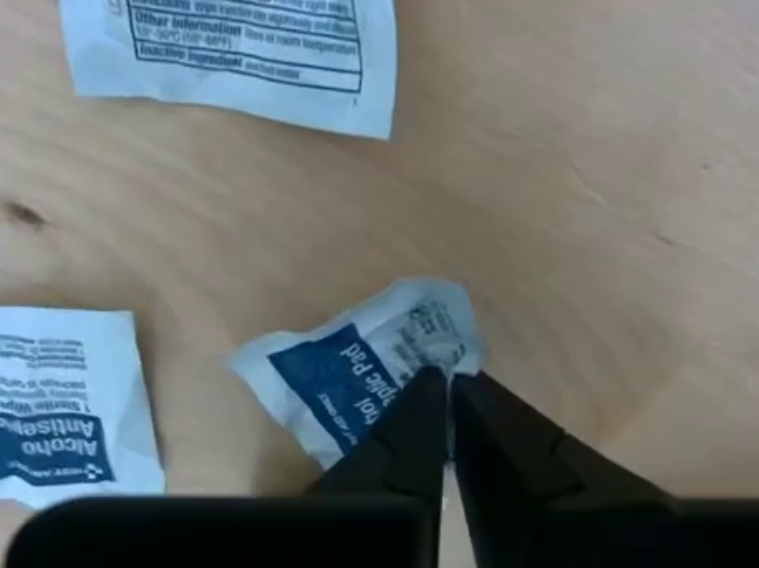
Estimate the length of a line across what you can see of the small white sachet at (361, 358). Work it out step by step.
Actual span ≈ 4.6 cm
Opposite edges: (272, 415), (465, 292)
Span in pixels = √((465 − 272)² + (415 − 292)²) = 229 px
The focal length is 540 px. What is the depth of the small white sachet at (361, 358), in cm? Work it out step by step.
Depth = focal length × actual span ÷ span in pixels = 540 × 4.6 ÷ 229 = 10.8 cm
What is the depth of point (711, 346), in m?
0.113
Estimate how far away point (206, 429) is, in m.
0.112
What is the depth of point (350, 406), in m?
0.107
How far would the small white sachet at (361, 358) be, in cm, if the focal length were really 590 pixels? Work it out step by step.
Depth = focal length × actual span ÷ span in pixels = 590 × 4.6 ÷ 229 = 11.9 cm
